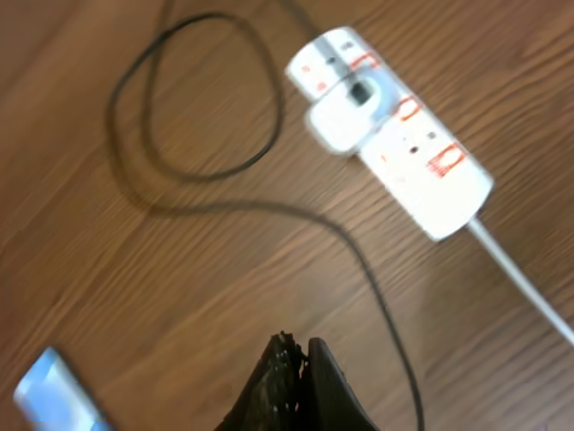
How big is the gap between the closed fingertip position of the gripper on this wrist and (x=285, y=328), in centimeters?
28.4

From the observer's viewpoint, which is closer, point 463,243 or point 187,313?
point 463,243

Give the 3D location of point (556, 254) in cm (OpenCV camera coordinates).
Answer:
(21.7, 3.1, 29.9)

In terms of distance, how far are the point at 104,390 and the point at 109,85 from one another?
0.34 m

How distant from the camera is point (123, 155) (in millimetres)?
434

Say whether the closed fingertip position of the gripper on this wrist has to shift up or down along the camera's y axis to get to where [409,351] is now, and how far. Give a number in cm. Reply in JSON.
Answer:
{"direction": "down", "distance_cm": 8.4}

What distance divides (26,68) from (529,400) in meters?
0.63

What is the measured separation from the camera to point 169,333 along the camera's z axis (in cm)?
40.9

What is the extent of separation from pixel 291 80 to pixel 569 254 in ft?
0.93

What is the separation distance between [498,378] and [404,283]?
0.11 metres

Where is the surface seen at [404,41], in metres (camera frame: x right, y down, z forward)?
(0.106, -0.156, 0.342)

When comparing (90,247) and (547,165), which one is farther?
(90,247)

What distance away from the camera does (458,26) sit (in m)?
0.33

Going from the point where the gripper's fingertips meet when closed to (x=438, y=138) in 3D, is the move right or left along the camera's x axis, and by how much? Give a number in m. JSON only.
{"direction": "right", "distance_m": 0.118}

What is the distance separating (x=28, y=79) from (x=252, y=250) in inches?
14.14

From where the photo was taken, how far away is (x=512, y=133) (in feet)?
1.02

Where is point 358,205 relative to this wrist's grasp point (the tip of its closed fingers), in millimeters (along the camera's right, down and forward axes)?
(61, -44, 256)

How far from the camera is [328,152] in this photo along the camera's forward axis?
36.1cm

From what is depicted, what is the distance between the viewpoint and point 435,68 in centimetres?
33.3

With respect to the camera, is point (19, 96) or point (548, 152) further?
point (19, 96)

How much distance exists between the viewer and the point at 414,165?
31.1 centimetres

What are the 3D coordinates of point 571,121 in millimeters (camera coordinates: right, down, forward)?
(229, -76, 299)

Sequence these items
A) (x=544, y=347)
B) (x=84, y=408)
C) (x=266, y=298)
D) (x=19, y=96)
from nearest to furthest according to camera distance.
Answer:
(x=544, y=347) → (x=266, y=298) → (x=84, y=408) → (x=19, y=96)

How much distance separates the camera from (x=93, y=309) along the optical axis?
44.0 centimetres

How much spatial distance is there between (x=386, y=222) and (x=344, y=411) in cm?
29.4

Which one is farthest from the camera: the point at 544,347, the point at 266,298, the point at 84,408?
the point at 84,408

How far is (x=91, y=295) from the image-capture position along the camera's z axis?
44.2 centimetres
